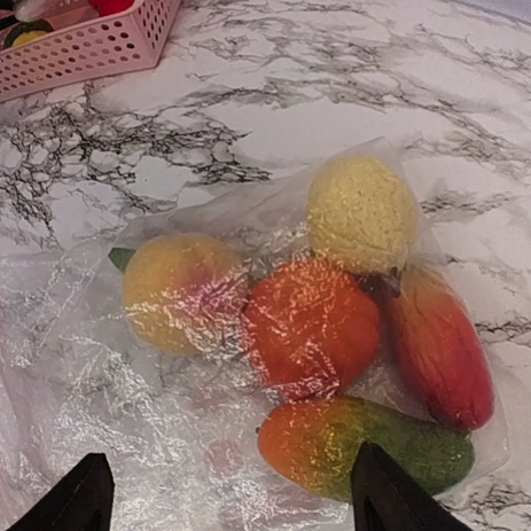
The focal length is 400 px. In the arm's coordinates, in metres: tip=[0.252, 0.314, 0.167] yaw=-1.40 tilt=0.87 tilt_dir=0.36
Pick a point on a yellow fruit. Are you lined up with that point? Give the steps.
Yellow fruit: pixel (185, 281)
Going straight down, the gripper lands at: (275, 446)
Offset right in the image ≈ -0.042 m
Offset up in the image ≈ 0.086 m
Image right, in the arm's axes = (cos(yaw), sin(yaw)) = (cos(-1.40), sin(-1.40)) = (0.170, -0.985)
Image up, in the arm's axes = (-sin(yaw), cos(yaw)) = (0.985, 0.170)
Move = offset right * image right + offset up * image up = -0.042 * (0.170, -0.985) + 0.086 * (0.985, 0.170) = (0.078, 0.056) m
New position = tip + move = (0.252, 0.314) + (0.078, 0.056) = (0.330, 0.370) m
Length of the move = sqrt(0.078^2 + 0.056^2) = 0.096 m
Lined up (within 0.02 m)? 0.096 >= 0.02, so no
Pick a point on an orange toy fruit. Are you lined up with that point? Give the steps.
Orange toy fruit: pixel (310, 321)
Going straight down, the gripper lands at: (275, 446)
Offset right in the image ≈ 0.022 m
Offset up in the image ≈ 0.063 m
Image right, in the arm's axes = (cos(yaw), sin(yaw)) = (cos(-1.40), sin(-1.40)) = (0.170, -0.985)
Image up, in the arm's axes = (-sin(yaw), cos(yaw)) = (0.985, 0.170)
Move = offset right * image right + offset up * image up = 0.022 * (0.170, -0.985) + 0.063 * (0.985, 0.170) = (0.066, -0.011) m
New position = tip + move = (0.252, 0.314) + (0.066, -0.011) = (0.318, 0.303) m
Length of the move = sqrt(0.066^2 + (-0.011)^2) = 0.067 m
Lined up (within 0.02 m)? 0.067 >= 0.02, so no
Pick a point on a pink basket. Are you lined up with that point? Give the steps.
Pink basket: pixel (88, 46)
Going straight down, the gripper lands at: (275, 446)
Offset right in the image ≈ -0.167 m
Offset up in the image ≈ 0.366 m
Image right, in the arm's axes = (cos(yaw), sin(yaw)) = (cos(-1.40), sin(-1.40)) = (0.170, -0.985)
Image up, in the arm's axes = (-sin(yaw), cos(yaw)) = (0.985, 0.170)
Move = offset right * image right + offset up * image up = -0.167 * (0.170, -0.985) + 0.366 * (0.985, 0.170) = (0.332, 0.227) m
New position = tip + move = (0.252, 0.314) + (0.332, 0.227) = (0.584, 0.541) m
Length of the move = sqrt(0.332^2 + 0.227^2) = 0.402 m
Lined up (within 0.02 m)? 0.402 >= 0.02, so no
